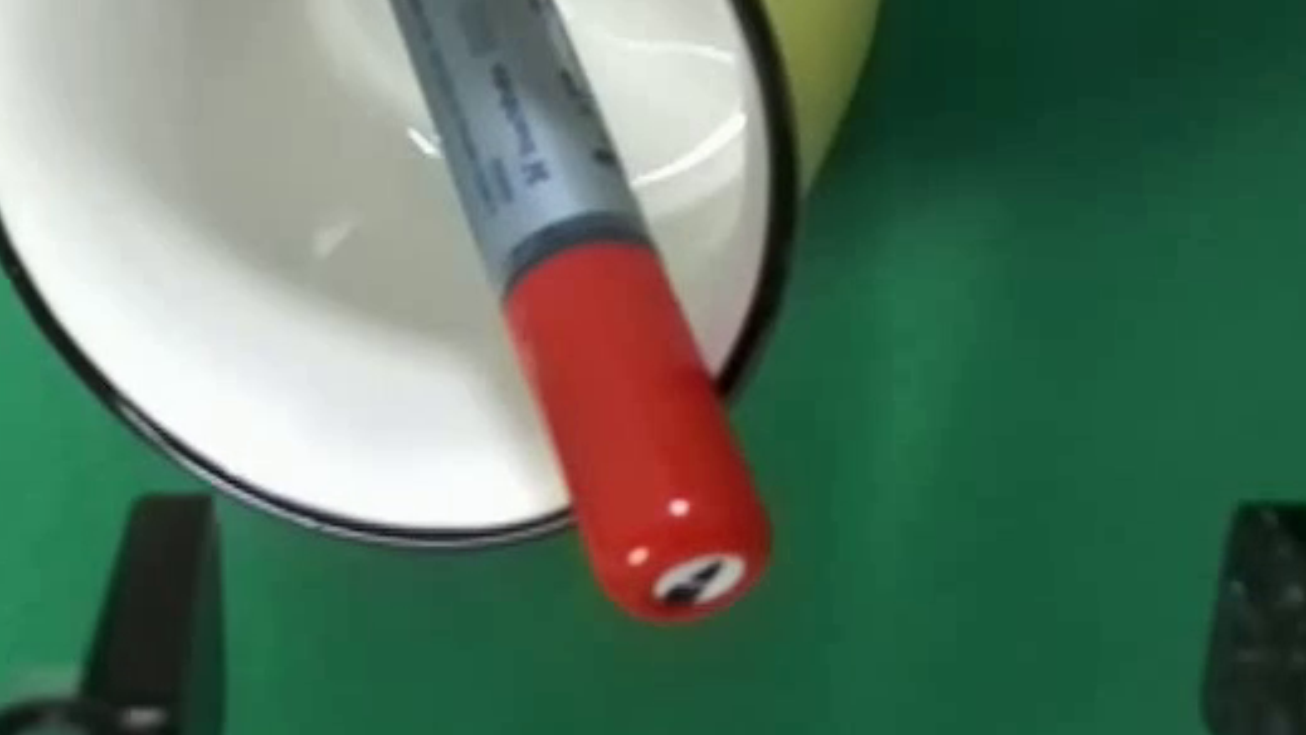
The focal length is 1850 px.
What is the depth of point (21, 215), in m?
0.214
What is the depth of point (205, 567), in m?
0.145
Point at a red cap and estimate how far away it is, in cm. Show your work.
Position in the image: (668, 512)
Edges: (565, 250), (708, 613)
Size in pixels = √((708 − 565)² + (613 − 250)²) = 390 px
True size ≈ 3.9 cm
Depth = focal length × true size / size in pixels = 1850 × 3.9 / 390 = 18.5 cm
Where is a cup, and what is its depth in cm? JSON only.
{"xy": [132, 8], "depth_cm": 22.0}
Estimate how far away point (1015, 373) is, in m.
0.270
